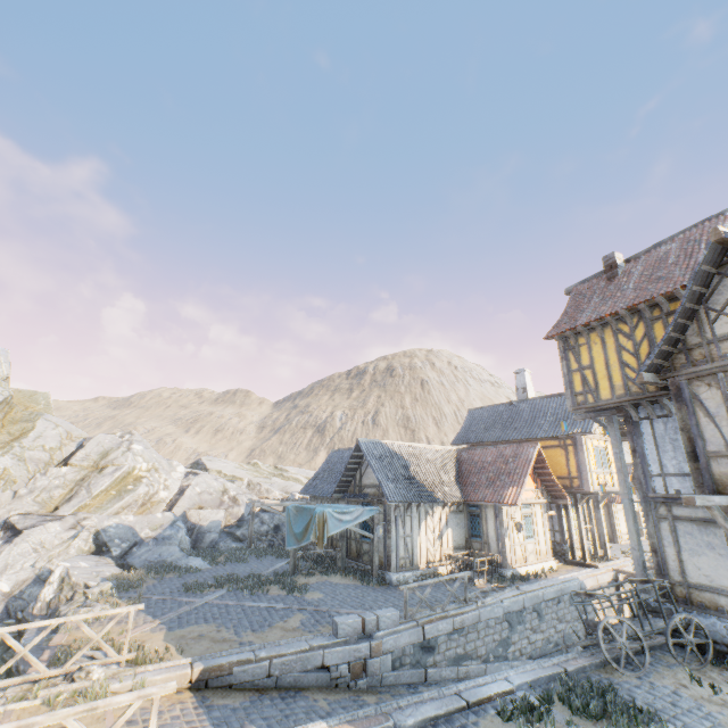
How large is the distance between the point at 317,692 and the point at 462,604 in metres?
5.92

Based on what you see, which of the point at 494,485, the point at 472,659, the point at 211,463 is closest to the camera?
the point at 472,659

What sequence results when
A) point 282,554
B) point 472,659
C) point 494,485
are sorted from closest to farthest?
point 472,659, point 494,485, point 282,554

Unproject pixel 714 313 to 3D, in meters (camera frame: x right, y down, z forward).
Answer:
(8.53, -1.23, 8.85)

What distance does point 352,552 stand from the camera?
18859 millimetres

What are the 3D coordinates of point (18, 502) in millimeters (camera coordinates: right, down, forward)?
(-18954, 7588, 19984)

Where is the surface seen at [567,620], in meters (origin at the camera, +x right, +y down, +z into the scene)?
(8.86, 11.19, 15.88)

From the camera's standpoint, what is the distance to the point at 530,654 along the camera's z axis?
14.0 meters

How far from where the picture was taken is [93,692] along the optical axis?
23.7 ft

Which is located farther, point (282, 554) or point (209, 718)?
point (282, 554)

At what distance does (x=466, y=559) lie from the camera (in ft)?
53.8

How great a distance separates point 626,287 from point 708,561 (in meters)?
8.86

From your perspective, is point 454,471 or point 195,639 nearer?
point 195,639

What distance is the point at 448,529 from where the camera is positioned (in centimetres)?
1888

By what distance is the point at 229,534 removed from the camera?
24.3 m

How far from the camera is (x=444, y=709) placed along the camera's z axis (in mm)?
7066

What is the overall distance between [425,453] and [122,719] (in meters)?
17.9

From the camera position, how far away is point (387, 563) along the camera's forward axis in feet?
54.5

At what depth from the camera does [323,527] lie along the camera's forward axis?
15.3 meters

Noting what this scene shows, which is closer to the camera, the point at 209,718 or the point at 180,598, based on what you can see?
the point at 209,718

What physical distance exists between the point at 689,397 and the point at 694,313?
2.13 m

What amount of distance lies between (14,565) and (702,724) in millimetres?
24730

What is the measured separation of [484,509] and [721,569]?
9.80 meters
